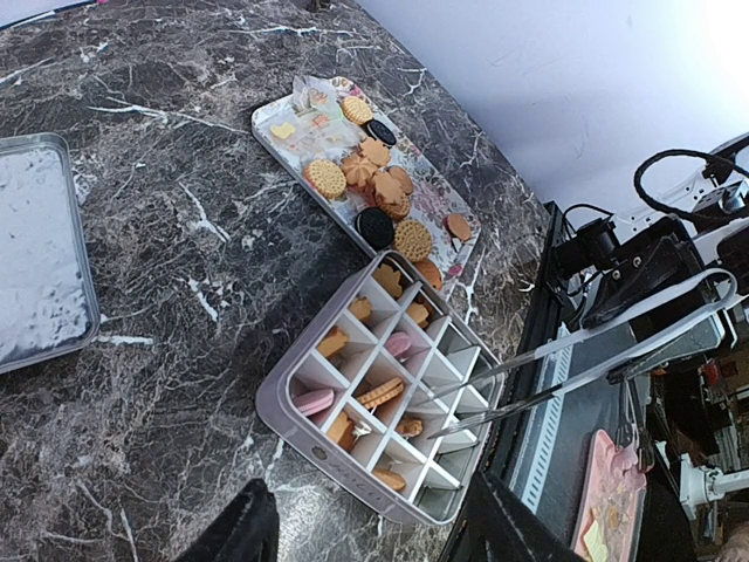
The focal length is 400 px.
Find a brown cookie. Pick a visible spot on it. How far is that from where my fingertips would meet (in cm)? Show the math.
Where the fingertips would meet: at (374, 495), depth ≈ 9.2 cm
Brown cookie: at (372, 149), depth ≈ 47.1 cm
Ahead = object depth - fingertip depth = 47.1 - 9.2 = 37.9 cm
Right of the fingertips ≈ 0.8 cm
Down from the fingertips ≈ -21.6 cm
Total distance = sqrt(ahead^2 + right^2 + down^2) = sqrt(37.9^2 + 0.8^2 + (-21.6)^2) = 43.6 cm
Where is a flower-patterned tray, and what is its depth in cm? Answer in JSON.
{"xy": [435, 199], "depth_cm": 53.3}
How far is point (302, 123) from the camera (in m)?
0.42
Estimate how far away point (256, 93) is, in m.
0.42
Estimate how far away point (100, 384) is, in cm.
22.5
